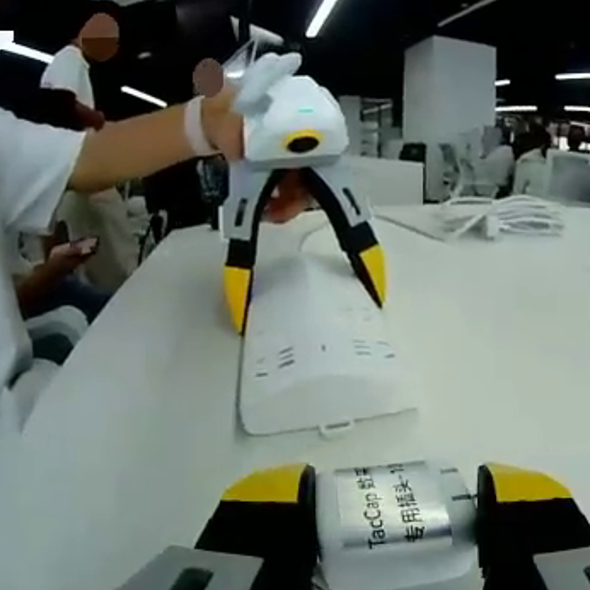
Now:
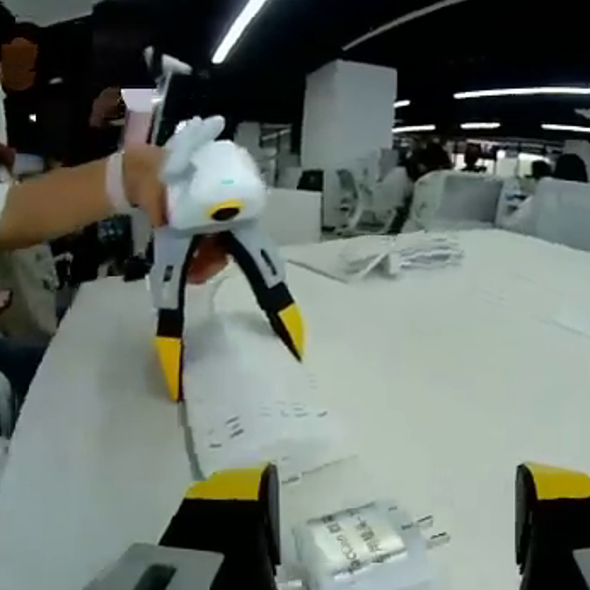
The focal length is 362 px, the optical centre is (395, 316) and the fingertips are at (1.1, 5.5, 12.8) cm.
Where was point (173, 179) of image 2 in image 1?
[247, 111]
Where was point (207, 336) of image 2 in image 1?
[280, 272]
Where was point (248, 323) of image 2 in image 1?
[329, 265]
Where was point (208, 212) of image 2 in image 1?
[284, 142]
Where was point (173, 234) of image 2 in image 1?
[248, 167]
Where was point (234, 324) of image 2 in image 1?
[313, 265]
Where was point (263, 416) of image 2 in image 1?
[321, 350]
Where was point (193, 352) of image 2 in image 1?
[262, 284]
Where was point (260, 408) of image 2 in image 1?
[319, 342]
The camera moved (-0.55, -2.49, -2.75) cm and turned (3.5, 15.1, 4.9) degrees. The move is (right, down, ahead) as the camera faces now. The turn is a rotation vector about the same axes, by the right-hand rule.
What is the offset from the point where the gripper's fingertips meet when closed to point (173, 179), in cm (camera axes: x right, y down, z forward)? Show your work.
Match in image 1: (247, 111)
Lens distortion: too large to triangulate
Depth ≈ 20.5 cm
Right of the camera ≈ -15.5 cm
Down from the camera ≈ -9.5 cm
Offset = (right, down, depth) - fingertips = (-15.5, -9.5, 20.5) - (1.1, 5.5, 12.8) = (-16.6, -15.0, 7.7) cm
If I closed now, would that point be between the fingertips? no
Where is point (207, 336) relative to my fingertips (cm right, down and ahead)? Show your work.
Match in image 1: (280, 272)
Lens distortion: too large to triangulate
Depth ≈ 28.1 cm
Right of the camera ≈ -16.2 cm
Down from the camera ≈ 1.8 cm
Offset = (right, down, depth) - fingertips = (-16.2, 1.8, 28.1) - (1.1, 5.5, 12.8) = (-17.3, -3.7, 15.3) cm
If I closed now, would that point be between the fingertips? no
